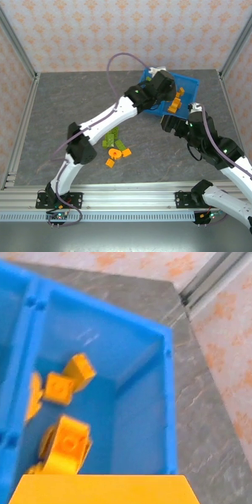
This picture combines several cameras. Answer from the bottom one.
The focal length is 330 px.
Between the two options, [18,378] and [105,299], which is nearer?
[18,378]

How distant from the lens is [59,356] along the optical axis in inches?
16.06

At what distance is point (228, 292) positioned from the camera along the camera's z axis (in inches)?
24.37

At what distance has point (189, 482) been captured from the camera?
0.438 m

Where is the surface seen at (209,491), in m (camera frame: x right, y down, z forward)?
(0.112, 0.153, 0.445)

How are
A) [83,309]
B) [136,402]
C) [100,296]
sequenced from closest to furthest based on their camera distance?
[83,309]
[136,402]
[100,296]

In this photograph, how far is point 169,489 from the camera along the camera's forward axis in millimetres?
87

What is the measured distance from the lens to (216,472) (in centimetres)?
46.9

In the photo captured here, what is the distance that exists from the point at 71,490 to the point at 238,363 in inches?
22.07

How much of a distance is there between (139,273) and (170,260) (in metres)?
0.055

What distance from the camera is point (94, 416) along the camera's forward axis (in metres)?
0.410

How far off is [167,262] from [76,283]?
0.558ft

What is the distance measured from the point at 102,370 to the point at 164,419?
0.138 metres

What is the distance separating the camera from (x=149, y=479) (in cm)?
9.1

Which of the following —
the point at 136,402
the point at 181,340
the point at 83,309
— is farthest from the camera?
the point at 181,340

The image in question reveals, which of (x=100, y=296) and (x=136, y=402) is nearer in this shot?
(x=136, y=402)

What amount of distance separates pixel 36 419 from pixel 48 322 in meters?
0.108

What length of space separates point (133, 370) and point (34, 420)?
0.136 m

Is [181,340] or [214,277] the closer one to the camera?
[181,340]

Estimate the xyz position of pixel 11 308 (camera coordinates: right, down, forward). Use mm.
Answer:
(-119, -72, 344)

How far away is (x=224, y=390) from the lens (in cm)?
62.3

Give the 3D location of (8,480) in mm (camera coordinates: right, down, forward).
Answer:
(-81, 71, 219)

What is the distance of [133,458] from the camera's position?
35.1 cm
